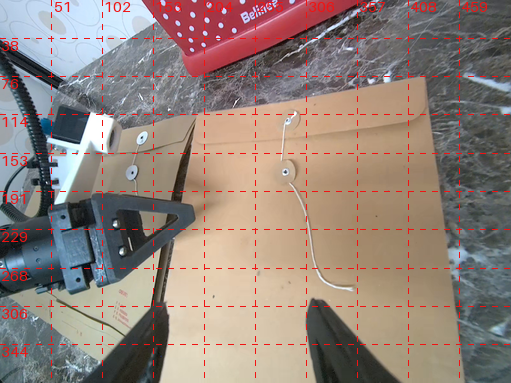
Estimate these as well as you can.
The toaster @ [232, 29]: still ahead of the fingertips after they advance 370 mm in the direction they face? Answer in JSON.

{"estimate": false}

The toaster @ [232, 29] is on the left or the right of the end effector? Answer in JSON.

{"estimate": "left"}

